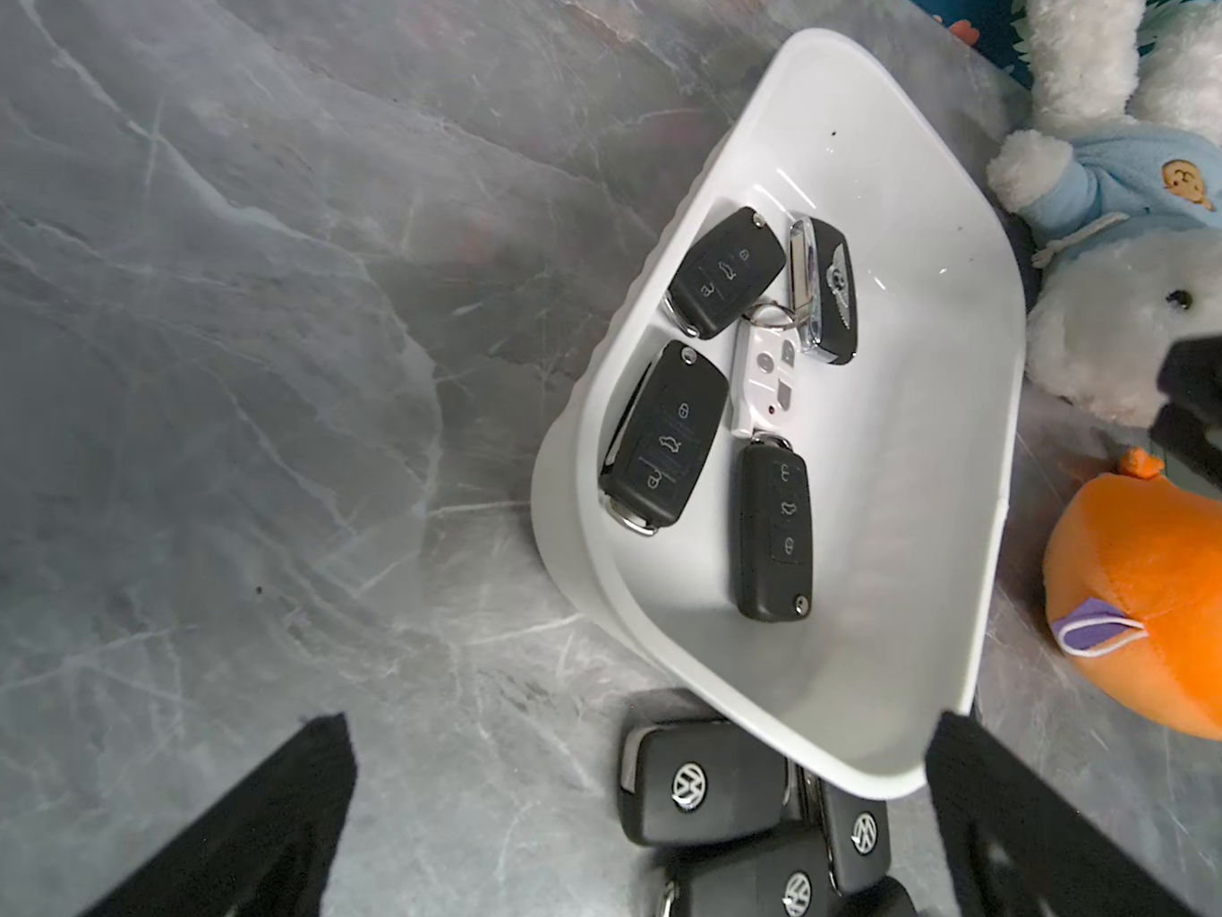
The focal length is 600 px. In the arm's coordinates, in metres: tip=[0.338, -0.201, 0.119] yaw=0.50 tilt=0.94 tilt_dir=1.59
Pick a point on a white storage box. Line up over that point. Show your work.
White storage box: pixel (918, 441)
Where the gripper would land: (465, 691)
Gap right in the image ≈ 0.184 m
Gap up in the image ≈ 0.090 m
Image right, in the arm's axes = (cos(yaw), sin(yaw)) = (cos(0.50), sin(0.50)) = (0.878, 0.479)
Image up, in the arm's axes = (-sin(yaw), cos(yaw)) = (-0.479, 0.878)
Move = gap right × image right + gap up × image up = 0.184 × (0.878, 0.479) + 0.090 × (-0.479, 0.878) = (0.118, 0.167) m
New position = tip + move = (0.338, -0.201) + (0.118, 0.167) = (0.456, -0.034) m
Length of the move = √(0.118² + 0.167²) = 0.204 m
Lined up already (within 0.02 m)? 0.204 ≥ 0.02, so no
